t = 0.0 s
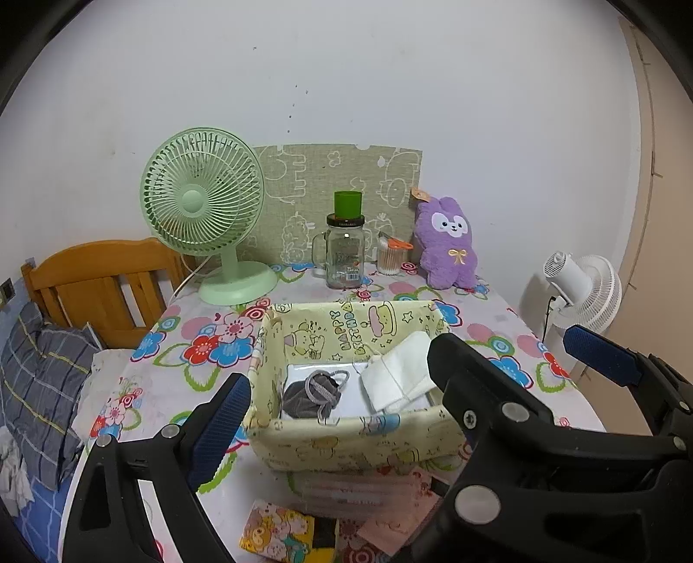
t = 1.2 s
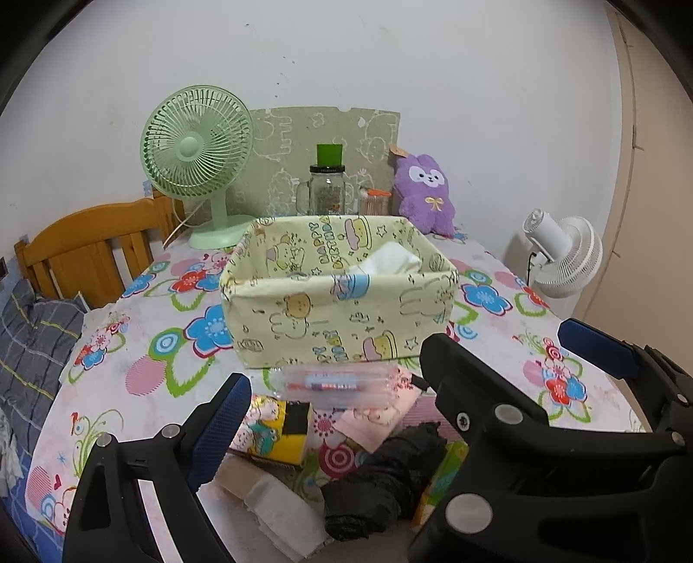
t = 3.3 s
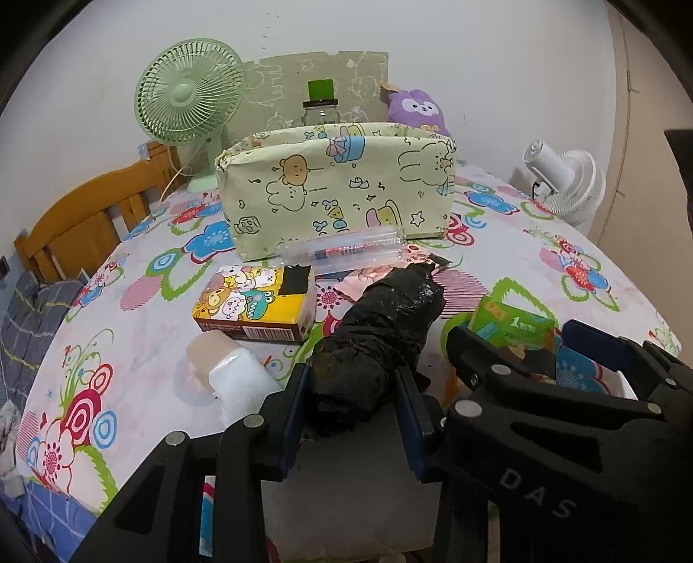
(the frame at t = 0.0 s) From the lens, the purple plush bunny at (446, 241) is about 52.2 cm away.
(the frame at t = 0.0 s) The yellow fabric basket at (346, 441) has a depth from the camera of 17.8 cm.
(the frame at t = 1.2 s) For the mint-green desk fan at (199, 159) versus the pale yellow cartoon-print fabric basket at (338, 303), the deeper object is the mint-green desk fan.
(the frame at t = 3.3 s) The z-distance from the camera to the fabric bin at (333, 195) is 19.5 cm.
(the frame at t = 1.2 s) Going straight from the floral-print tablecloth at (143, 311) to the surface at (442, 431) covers 40.0 cm.
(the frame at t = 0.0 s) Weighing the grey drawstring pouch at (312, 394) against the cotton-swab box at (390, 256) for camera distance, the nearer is the grey drawstring pouch.
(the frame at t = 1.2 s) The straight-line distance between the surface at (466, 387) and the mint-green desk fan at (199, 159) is 46.9 cm.
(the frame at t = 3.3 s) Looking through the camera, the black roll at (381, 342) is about 11.7 cm away.
